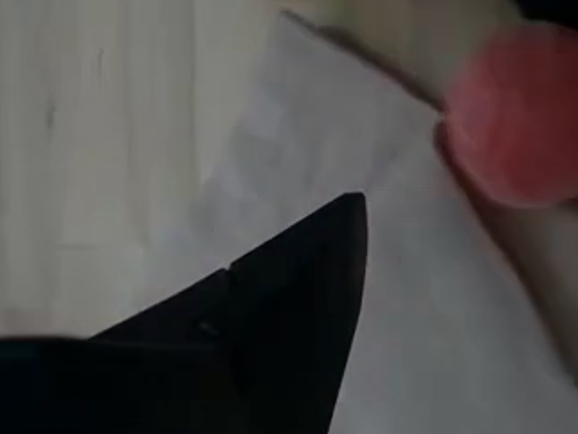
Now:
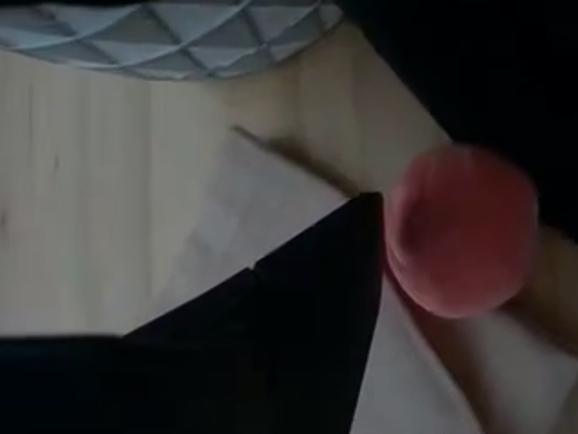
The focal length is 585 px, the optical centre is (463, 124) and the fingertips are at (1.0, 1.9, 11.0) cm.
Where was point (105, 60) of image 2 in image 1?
out of view
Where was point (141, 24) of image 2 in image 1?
out of view
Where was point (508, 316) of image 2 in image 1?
out of view
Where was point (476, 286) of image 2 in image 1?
[547, 175]
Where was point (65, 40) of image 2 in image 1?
out of view
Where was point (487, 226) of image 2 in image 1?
[559, 110]
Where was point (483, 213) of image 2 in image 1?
[555, 96]
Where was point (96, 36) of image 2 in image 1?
out of view
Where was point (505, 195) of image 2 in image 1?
out of view
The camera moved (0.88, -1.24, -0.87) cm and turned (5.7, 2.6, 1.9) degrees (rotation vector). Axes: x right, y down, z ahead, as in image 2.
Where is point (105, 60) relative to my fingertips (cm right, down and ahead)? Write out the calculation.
Same point in image 1: out of view, so can't triangulate
Estimated depth ≈ 12.8 cm
Right of the camera = (x - centre x) * depth / focal length = (105 - 463) * 12.8 / 585 = -7.8 cm
Down from the camera = (y - centre y) * depth / focal length = (60 - 124) * 12.8 / 585 = -1.4 cm
Offset = (right, down, depth) - fingertips = (-7.8, -1.4, 12.8) - (1.0, 1.9, 11.0) = (-8.8, -3.3, 1.8) cm
Would the fingertips close on that exact spot? no
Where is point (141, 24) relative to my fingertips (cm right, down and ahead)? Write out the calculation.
Same point in image 1: out of view, so can't triangulate
Estimated depth ≈ 11.8 cm
Right of the camera = (x - centre x) * depth / focal length = (141 - 463) * 11.8 / 585 = -6.5 cm
Down from the camera = (y - centre y) * depth / focal length = (24 - 124) * 11.8 / 585 = -2.0 cm
Offset = (right, down, depth) - fingertips = (-6.5, -2.0, 11.8) - (1.0, 1.9, 11.0) = (-7.5, -3.9, 0.8) cm
Would the fingertips close on that exact spot? no
